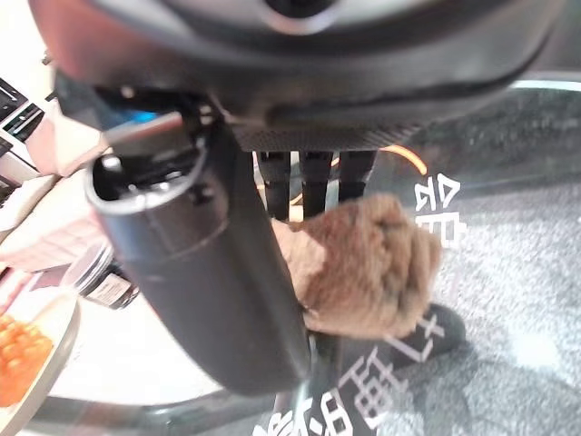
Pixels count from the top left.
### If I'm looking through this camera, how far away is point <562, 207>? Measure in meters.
0.127 meters

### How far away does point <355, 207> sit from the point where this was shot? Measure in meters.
0.113 meters

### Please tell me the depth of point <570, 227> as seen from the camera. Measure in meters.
0.121 meters

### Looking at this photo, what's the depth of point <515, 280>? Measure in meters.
0.122 meters

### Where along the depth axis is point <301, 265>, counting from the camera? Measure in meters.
0.114 meters

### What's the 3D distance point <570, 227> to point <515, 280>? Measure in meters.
0.035 meters

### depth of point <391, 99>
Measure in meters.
0.050 meters

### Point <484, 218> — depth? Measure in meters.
0.147 meters

